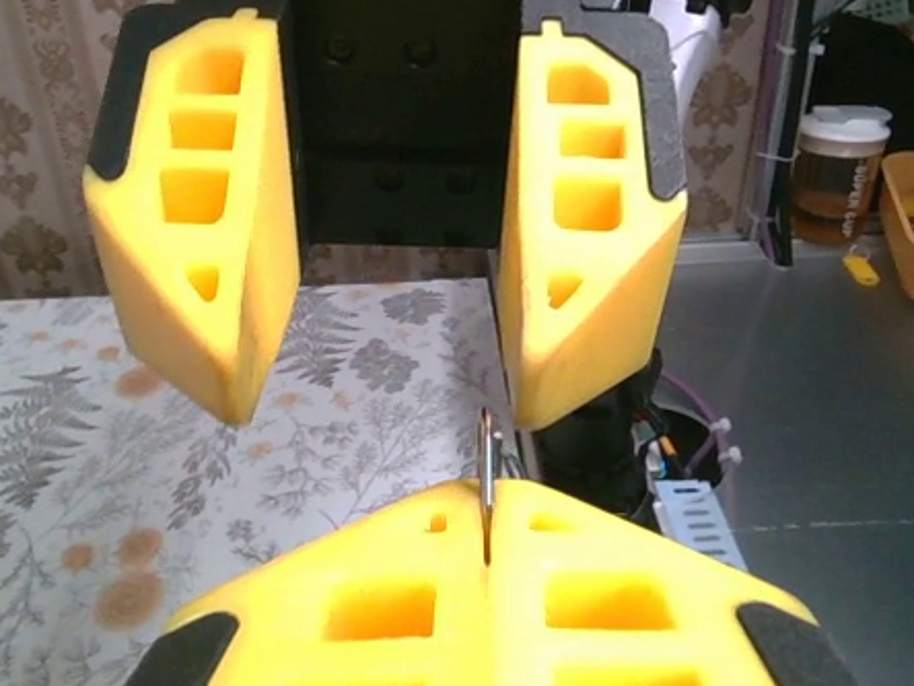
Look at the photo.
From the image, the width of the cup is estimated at 8.2 cm.
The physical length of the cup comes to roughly 14.5 cm.
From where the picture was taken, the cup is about 79.4 cm away.
